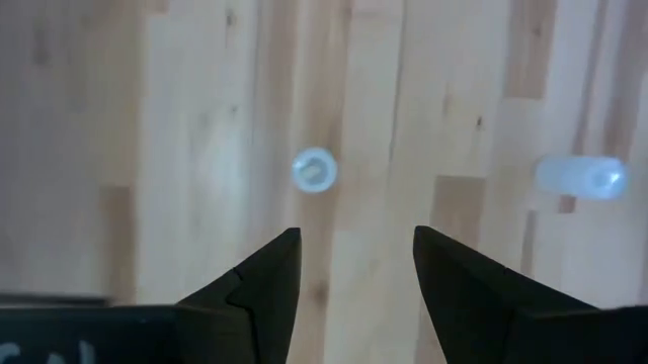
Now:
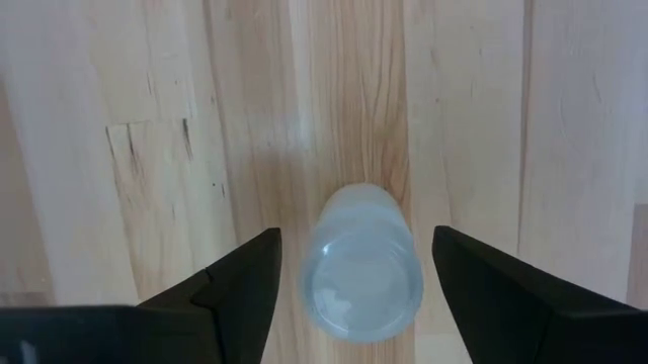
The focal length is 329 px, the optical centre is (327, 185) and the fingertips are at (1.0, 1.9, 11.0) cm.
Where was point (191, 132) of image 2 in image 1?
[237, 114]
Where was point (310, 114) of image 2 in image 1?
[298, 114]
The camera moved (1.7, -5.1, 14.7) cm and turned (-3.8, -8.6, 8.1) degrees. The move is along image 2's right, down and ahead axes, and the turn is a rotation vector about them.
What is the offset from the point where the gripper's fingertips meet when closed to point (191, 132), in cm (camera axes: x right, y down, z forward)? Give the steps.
Same point in image 1: (237, 114)
Lens distortion: small
Corrected for the turn = (237, 114) rotated by (3.8, 8.6, -8.1) degrees = (277, 103)
Disparity in x = 277 - 191 = 86 px
Pixels from centre = 277 - 327 = -50 px
Depth = (focal length * move right - pixels from centre * move ahead) / disparity = (329 * 1.7 - (-50) * 14.7) / 86 = (559.3 - (-735)) / 86 = 1294.3 / 86 = 15.0 cm
Right of the camera = (x - centre x) * depth / focal length = (191 - 327) * 15.0 / 329 = -6.2 cm
Down from the camera = (y - centre y) * depth / focal length = (132 - 185) * 15.0 / 329 = -2.4 cm
Offset = (right, down, depth) - fingertips = (-6.2, -2.4, 15.0) - (1.0, 1.9, 11.0) = (-7.2, -4.3, 4.0) cm
Between the fingers? no
